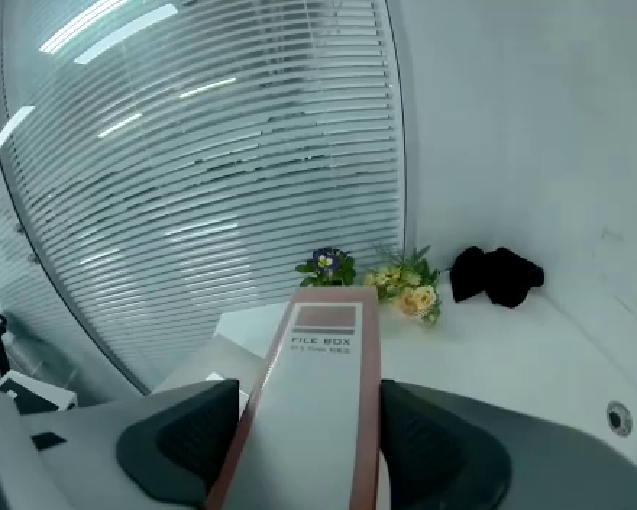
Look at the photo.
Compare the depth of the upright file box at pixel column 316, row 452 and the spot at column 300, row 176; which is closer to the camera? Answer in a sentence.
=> It looks like the upright file box at pixel column 316, row 452 is nearer.
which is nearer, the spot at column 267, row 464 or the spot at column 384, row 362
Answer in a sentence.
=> The spot at column 267, row 464 is the nearer one.
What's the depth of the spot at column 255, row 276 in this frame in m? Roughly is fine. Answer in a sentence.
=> The spot at column 255, row 276 sits about 0.54 meters away.
